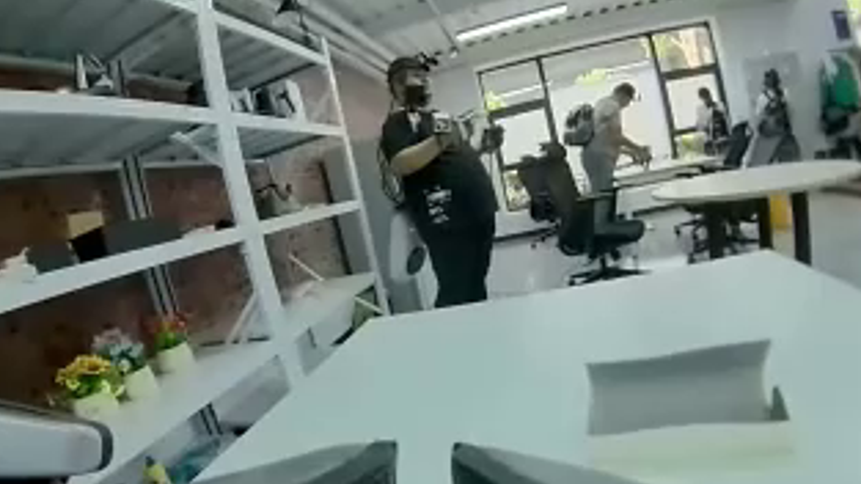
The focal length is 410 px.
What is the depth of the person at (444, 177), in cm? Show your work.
Physical size ≈ 39.9 cm
Endpoints: (402, 193), (480, 165)
Size in pixels = √((480 − 402)² + (193 − 165)²) = 83 px
Distance from the camera = focal length × physical size / size in pixels = 410 × 39.9 / 83 = 197.1 cm
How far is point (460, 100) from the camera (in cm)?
568.0
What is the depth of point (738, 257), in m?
0.647
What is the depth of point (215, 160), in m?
1.399
